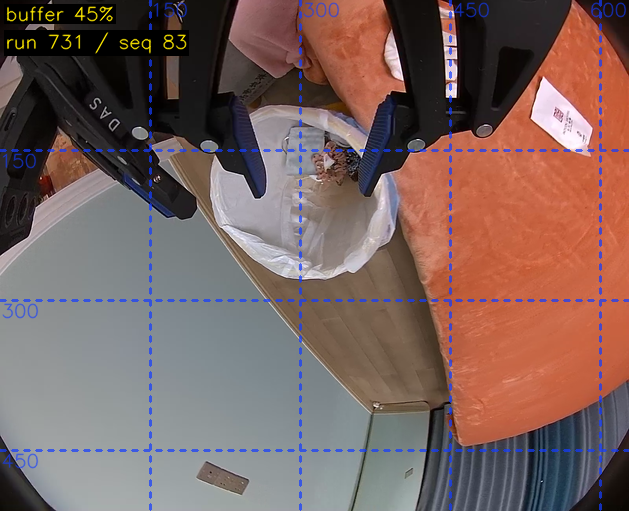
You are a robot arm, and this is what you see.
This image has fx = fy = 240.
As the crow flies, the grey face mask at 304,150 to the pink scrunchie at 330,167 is 5.7 cm.
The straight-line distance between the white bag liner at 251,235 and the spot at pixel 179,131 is 32.1 cm.
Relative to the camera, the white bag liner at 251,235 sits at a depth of 38.1 cm.
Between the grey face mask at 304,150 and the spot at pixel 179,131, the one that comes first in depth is the spot at pixel 179,131.
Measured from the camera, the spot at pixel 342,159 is 42.2 cm away.
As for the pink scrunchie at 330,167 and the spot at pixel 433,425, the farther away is the spot at pixel 433,425.
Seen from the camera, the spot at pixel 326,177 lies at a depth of 44.1 cm.
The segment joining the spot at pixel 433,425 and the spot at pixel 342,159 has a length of 194.6 cm.
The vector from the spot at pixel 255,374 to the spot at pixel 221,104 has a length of 109.4 cm.
